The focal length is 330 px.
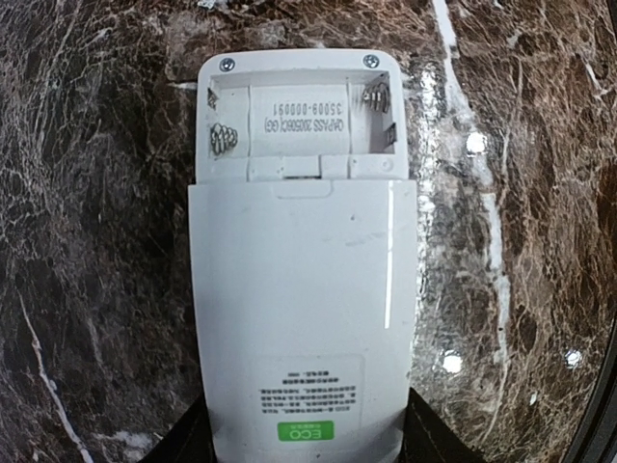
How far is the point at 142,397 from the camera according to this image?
0.10 meters

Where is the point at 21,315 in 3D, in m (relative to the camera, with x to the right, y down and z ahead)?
(-0.108, 0.032, 0.093)

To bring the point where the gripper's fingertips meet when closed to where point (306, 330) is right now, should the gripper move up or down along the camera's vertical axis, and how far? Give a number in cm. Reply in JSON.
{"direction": "up", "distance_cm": 3.2}

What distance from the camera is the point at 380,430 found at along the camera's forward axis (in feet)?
0.26

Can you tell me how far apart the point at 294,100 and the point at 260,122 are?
0.01m

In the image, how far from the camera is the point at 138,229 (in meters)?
0.09

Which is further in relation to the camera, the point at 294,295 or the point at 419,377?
the point at 419,377

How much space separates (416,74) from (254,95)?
0.05m

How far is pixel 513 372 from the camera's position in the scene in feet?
0.31

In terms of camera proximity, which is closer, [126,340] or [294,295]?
[294,295]

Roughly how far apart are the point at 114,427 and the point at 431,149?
0.480ft

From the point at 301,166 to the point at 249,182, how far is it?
0.040 feet

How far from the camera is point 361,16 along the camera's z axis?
0.284ft

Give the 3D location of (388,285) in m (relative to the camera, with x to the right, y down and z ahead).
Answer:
(0.020, 0.012, 0.074)

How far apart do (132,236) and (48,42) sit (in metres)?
0.09

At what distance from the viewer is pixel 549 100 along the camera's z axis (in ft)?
0.29

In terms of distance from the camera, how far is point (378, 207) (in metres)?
0.07

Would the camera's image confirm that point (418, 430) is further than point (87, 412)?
No

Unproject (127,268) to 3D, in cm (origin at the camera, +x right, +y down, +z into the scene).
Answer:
(-5.3, 1.1, 9.2)

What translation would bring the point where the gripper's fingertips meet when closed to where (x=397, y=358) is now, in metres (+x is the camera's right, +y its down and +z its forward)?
(0.022, -0.023, -0.017)

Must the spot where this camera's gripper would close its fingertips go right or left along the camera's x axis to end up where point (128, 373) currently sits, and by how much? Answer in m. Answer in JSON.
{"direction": "left", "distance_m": 0.060}

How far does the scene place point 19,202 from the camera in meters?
0.09

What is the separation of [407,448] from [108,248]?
0.11 meters

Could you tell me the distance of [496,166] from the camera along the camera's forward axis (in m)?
0.09

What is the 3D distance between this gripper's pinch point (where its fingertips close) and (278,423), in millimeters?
18
